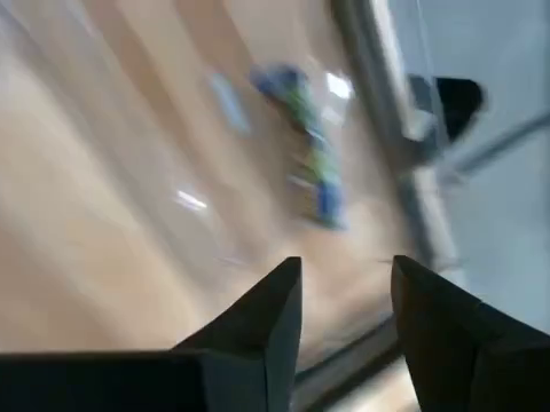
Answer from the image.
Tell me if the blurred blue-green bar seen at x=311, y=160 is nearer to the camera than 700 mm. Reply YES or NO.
YES

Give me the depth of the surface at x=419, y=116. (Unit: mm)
Depth: 292 mm.

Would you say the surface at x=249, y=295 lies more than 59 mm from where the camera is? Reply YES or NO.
YES

